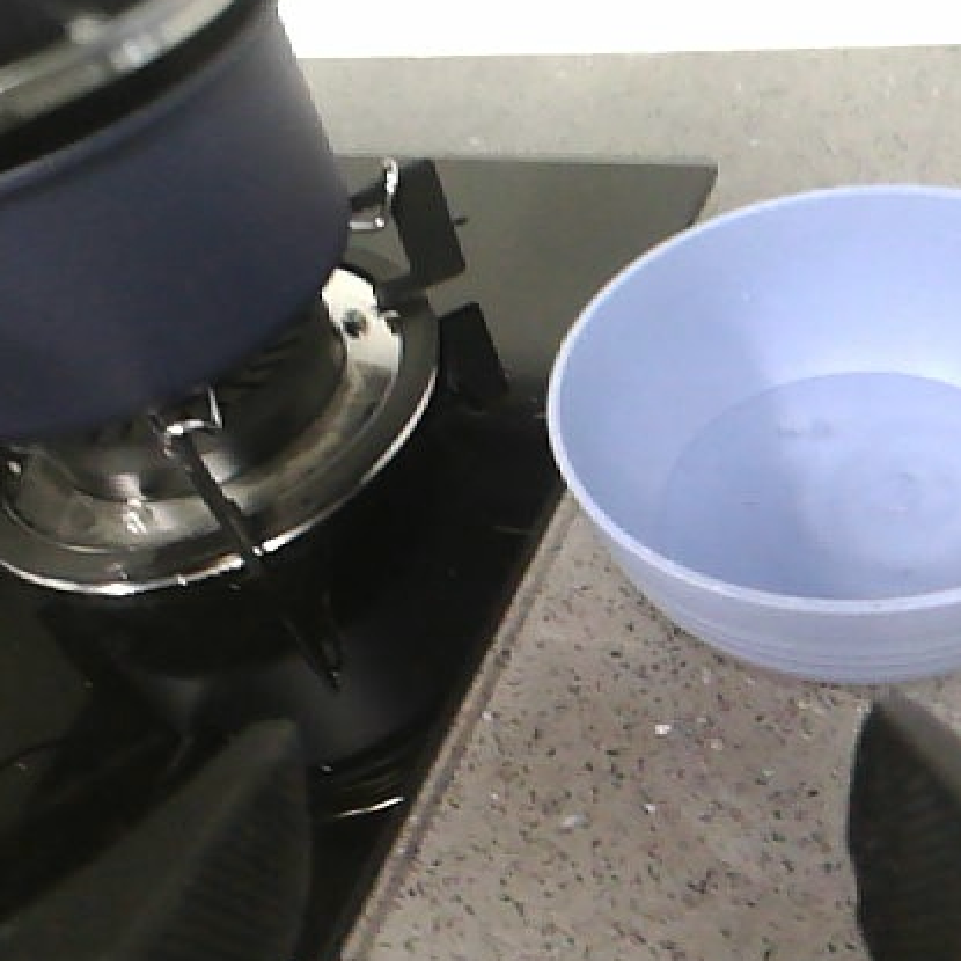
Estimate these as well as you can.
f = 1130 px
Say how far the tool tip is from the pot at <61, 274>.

The pot at <61, 274> is 22.7 centimeters away.

